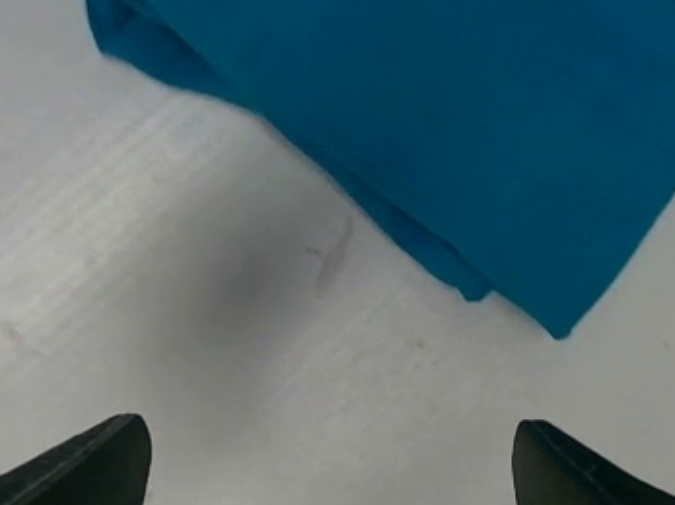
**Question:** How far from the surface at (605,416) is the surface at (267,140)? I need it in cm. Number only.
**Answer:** 16.9

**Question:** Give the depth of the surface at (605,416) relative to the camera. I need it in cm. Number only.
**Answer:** 29.6

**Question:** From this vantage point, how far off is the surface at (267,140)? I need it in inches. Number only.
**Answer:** 10.6

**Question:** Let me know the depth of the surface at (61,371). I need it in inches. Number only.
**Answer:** 10.3

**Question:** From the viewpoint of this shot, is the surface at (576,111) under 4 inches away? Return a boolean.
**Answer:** false

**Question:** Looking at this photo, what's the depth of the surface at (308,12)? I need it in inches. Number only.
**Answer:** 9.7

